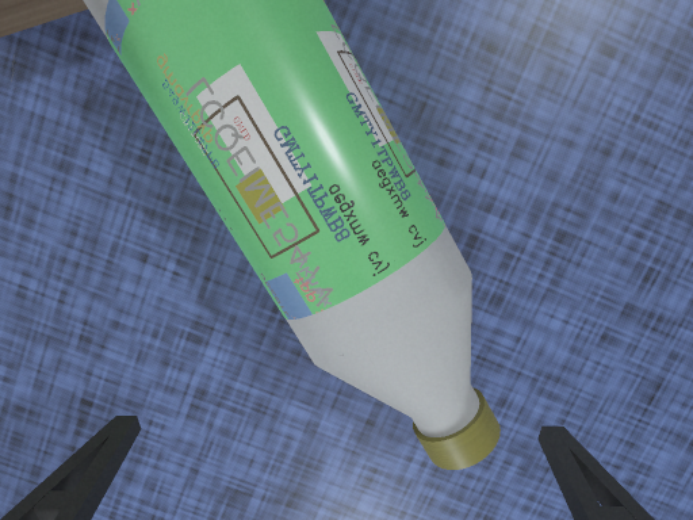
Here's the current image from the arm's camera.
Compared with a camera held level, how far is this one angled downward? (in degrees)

80

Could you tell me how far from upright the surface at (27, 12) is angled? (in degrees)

0

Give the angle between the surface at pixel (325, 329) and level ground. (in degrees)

33

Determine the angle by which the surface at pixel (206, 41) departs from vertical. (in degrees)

84

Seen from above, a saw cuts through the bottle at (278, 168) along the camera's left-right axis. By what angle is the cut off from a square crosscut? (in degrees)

30

